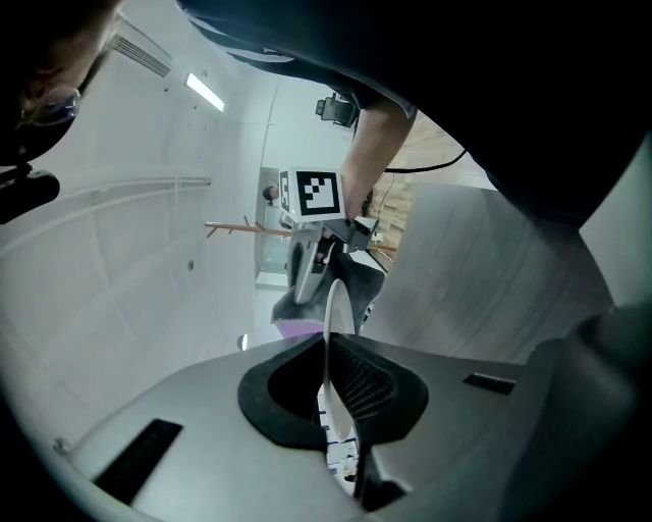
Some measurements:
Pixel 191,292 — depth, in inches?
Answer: It's roughly 120.6 inches from the lens.
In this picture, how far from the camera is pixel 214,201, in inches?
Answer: It's 128.9 inches away.
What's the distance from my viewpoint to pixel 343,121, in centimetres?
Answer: Looks like 269.3 centimetres.
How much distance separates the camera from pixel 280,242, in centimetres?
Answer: Somewhere near 572.5 centimetres.
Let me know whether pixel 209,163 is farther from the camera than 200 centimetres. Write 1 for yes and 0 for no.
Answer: 1
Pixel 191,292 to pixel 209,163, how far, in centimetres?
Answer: ~319.5 centimetres
